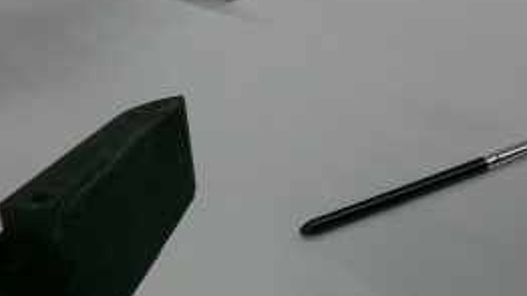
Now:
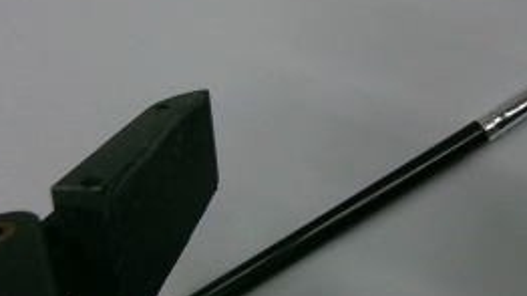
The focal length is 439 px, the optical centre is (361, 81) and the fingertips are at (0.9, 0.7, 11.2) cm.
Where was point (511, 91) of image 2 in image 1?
[505, 144]
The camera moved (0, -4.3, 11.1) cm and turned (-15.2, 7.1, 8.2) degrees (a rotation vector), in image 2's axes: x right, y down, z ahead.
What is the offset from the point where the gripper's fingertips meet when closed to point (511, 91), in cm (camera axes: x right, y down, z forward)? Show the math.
Same point in image 1: (505, 144)
Lens distortion: small
Corrected for the turn = (505, 144) rotated by (15.2, -7.1, -8.2) degrees = (446, 10)
Parallax in y = 10 − 91 = -81 px
Pixels from centre = 10 − 81 = -71 px
Depth = (focal length × move down − pixels from centre × move ahead) ÷ parallax = (439 × (-4.3) − (-71) × 11.1) ÷ (-81) = (-1887.7 − (-788.1)) ÷ (-81) = -1099.6 ÷ (-81) = 13.6 cm
Right of the camera = (x − centre x) × depth ÷ focal length = (511 − 361) × 13.6 ÷ 439 = 4.6 cm
Down from the camera = (y − centre y) × depth ÷ focal length = (91 − 81) × 13.6 ÷ 439 = 0.3 cm
From the fingertips = (right, down, depth) − fingertips = (4.6, 0.3, 13.6) − (0.9, 0.7, 11.2) = (3.7, -0.4, 2.4) cm
Between the fingers? no
